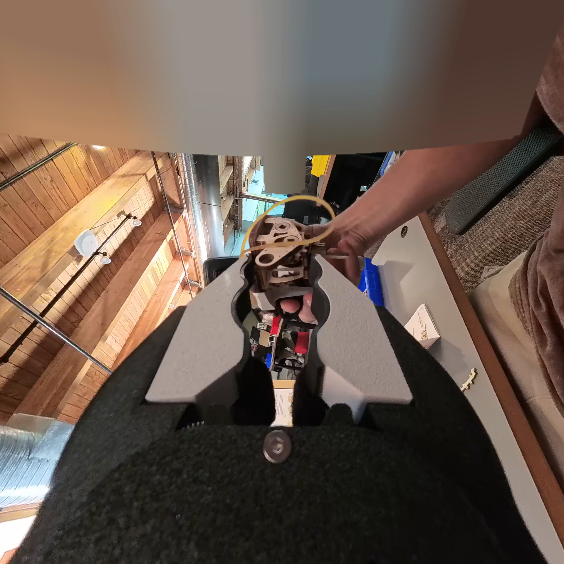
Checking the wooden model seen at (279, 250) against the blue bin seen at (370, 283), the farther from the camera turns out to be the blue bin.
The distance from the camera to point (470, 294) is 49.9 centimetres.
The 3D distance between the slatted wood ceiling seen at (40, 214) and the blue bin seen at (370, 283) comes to 331.7 centimetres.
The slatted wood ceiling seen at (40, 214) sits 243.5 centimetres from the camera.
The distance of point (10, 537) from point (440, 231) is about 436.3 centimetres.
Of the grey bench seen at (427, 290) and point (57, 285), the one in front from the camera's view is the grey bench seen at (427, 290).
